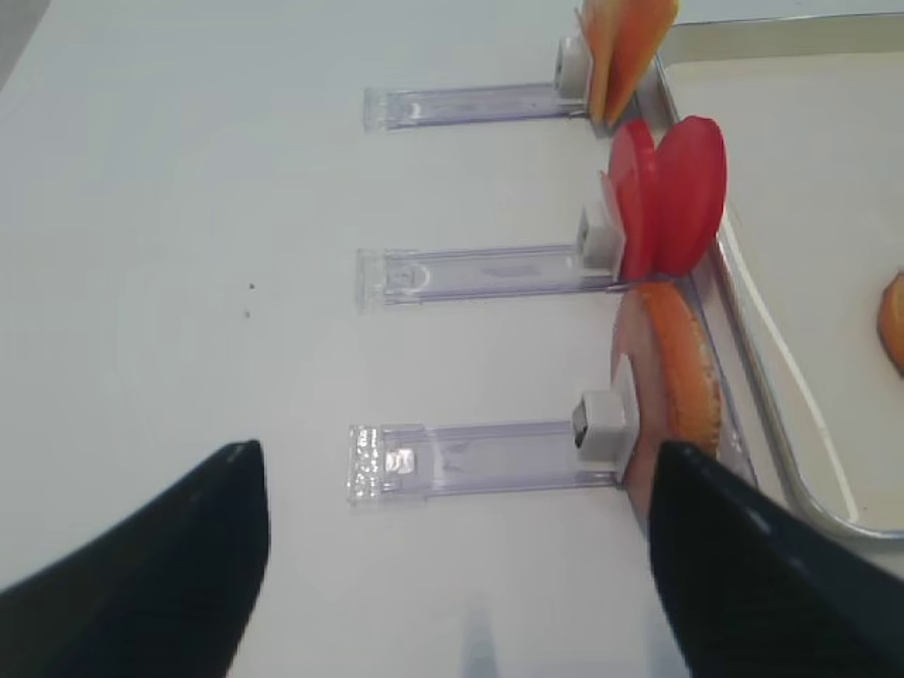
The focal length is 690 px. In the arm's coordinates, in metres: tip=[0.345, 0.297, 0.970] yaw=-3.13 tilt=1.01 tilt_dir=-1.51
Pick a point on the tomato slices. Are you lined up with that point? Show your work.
Tomato slices: at (671, 191)
Going straight down, the gripper lands at: (492, 667)
Gap right in the picture ≈ 0.099 m
Gap up in the picture ≈ 0.197 m
Picture right, in the arm's axes = (cos(yaw), sin(yaw)) = (cos(-3.13), sin(-3.13)) = (-1.000, -0.012)
Picture up, in the arm's axes = (-sin(yaw), cos(yaw)) = (0.012, -1.000)
Move = gap right × picture right + gap up × picture up = 0.099 × (-1.000, -0.012) + 0.197 × (0.012, -1.000) = (-0.097, -0.198) m
Goal = tip + move = (0.345, 0.297) + (-0.097, -0.198) = (0.248, 0.099) m
Distance to move = √((-0.097)² + (-0.198)²) = 0.220 m
Lined up (within 0.02 m)? 0.220 ≥ 0.02, so no
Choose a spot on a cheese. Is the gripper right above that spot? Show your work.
Cheese: at (622, 43)
Going straight down, the gripper lands at: (492, 667)
Gap right in the picture ≈ 0.097 m
Gap up in the picture ≈ 0.336 m
Picture right, in the arm's axes = (cos(yaw), sin(yaw)) = (cos(-3.13), sin(-3.13)) = (-1.000, -0.012)
Picture up, in the arm's axes = (-sin(yaw), cos(yaw)) = (0.012, -1.000)
Move = gap right × picture right + gap up × picture up = 0.097 × (-1.000, -0.012) + 0.336 × (0.012, -1.000) = (-0.093, -0.337) m
Goal = tip + move = (0.345, 0.297) + (-0.093, -0.337) = (0.252, -0.040) m
Distance to move = √((-0.093)² + (-0.337)²) = 0.350 m
Lined up (within 0.02 m)? 0.350 ≥ 0.02, so no
